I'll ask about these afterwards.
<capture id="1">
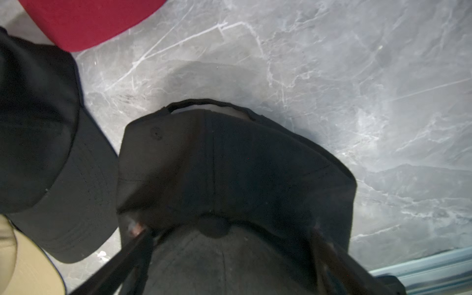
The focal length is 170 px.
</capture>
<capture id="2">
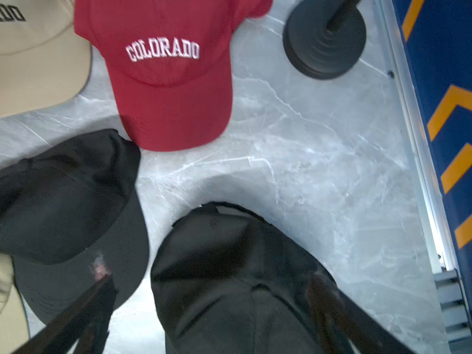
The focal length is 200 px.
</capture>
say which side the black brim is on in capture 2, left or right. left
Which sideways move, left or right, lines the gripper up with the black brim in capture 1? left
